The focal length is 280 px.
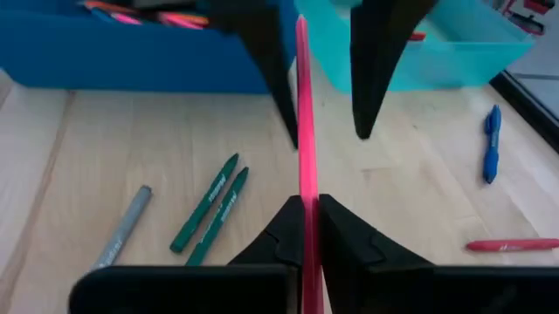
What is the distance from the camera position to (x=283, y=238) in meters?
0.070

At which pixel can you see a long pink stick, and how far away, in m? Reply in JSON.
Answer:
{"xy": [305, 114], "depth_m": 0.124}

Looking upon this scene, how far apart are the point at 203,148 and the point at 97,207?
0.084 meters

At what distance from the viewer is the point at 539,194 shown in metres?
0.272

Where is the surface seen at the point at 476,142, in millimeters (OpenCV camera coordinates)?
(210, -18, 303)

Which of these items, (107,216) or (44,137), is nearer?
(107,216)

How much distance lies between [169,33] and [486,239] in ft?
0.985

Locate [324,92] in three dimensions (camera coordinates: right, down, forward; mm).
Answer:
(47, -71, 305)

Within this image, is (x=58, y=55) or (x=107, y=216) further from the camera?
(x=58, y=55)

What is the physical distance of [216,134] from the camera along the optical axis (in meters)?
0.242

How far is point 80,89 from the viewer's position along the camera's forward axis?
0.244 m

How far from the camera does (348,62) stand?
283mm

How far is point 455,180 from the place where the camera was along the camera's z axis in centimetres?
26.2

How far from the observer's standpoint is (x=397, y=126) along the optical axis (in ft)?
0.964

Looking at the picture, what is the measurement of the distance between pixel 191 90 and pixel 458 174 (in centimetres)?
26.5

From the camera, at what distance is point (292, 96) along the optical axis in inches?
5.40

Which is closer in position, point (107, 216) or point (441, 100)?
point (107, 216)

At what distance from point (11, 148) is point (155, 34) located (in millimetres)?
130
